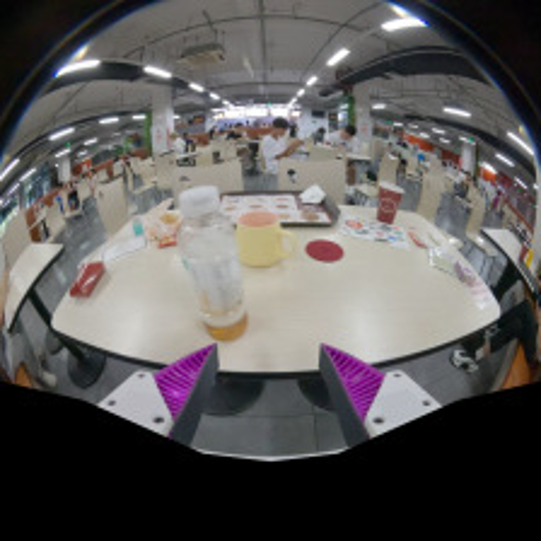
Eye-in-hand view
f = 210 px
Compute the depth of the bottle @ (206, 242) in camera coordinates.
I'd estimate 19.6 cm.

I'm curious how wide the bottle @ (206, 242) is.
Best guess: 5.4 cm.

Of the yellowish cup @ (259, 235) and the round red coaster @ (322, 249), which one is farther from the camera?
The round red coaster is deeper.

